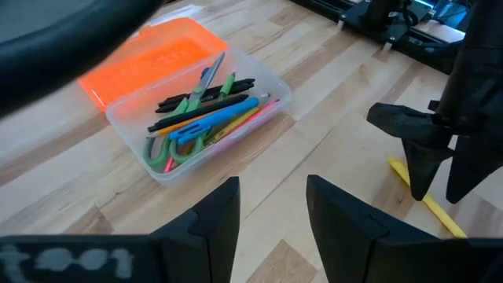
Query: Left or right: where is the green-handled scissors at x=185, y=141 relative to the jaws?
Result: left
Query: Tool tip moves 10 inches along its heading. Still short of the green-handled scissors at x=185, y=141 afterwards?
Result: no
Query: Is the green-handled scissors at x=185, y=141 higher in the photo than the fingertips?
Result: yes
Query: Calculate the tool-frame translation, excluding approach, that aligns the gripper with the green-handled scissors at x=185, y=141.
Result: left: 3.5 inches, then down: 1.6 inches
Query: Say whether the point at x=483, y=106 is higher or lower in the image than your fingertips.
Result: higher
